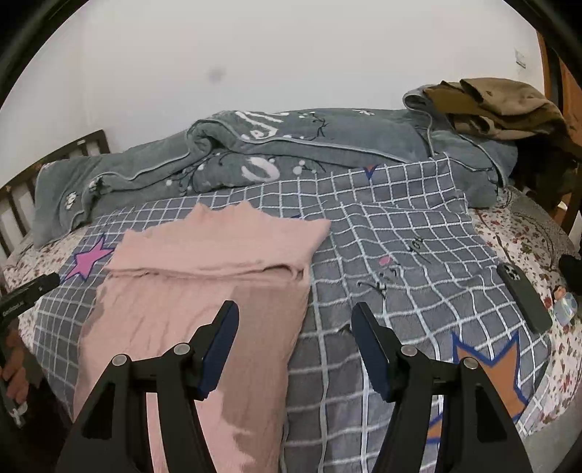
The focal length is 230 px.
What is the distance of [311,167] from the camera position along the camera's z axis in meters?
0.530

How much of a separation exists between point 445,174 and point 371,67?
561 millimetres

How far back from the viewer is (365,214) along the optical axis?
0.414 meters

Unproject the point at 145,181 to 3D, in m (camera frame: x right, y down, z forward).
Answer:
(-0.423, -0.166, 0.547)

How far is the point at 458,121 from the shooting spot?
390 mm

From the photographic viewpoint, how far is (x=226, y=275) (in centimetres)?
29.3

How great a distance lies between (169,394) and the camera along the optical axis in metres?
0.048

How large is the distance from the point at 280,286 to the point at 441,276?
22.5 cm

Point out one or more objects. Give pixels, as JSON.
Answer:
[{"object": "dark phone", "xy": [525, 295]}, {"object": "floral sheet", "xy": [539, 255]}]

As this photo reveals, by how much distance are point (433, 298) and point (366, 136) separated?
431mm

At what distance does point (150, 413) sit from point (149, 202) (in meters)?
0.534

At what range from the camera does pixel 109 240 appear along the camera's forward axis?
1.410ft

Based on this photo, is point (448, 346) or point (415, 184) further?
point (415, 184)

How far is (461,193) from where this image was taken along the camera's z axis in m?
0.410

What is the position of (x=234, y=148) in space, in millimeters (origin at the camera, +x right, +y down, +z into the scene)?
(-148, -231, 547)

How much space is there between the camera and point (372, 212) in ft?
1.382

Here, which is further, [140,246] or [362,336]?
[140,246]

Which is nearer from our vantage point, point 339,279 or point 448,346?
point 448,346
